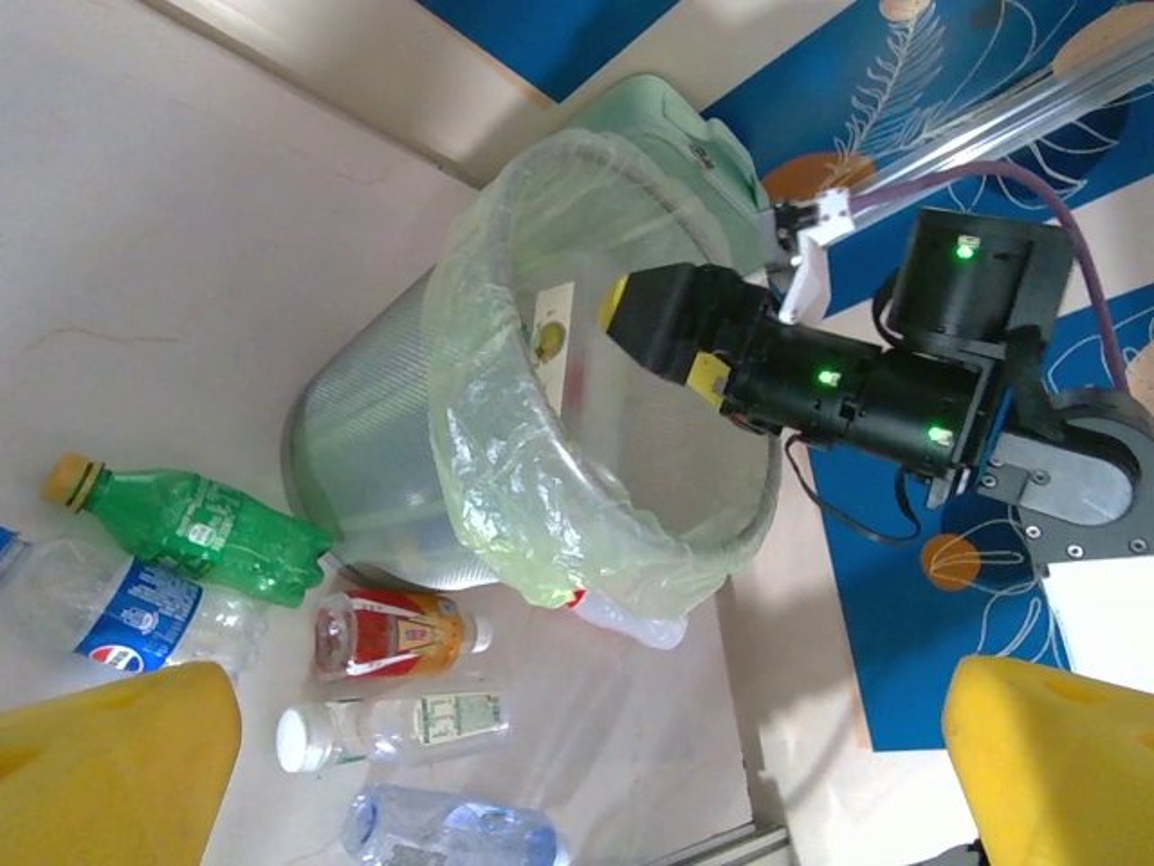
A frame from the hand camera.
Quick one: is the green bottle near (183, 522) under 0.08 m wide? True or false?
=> true
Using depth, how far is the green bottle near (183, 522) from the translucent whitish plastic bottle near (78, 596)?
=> 0.063 m
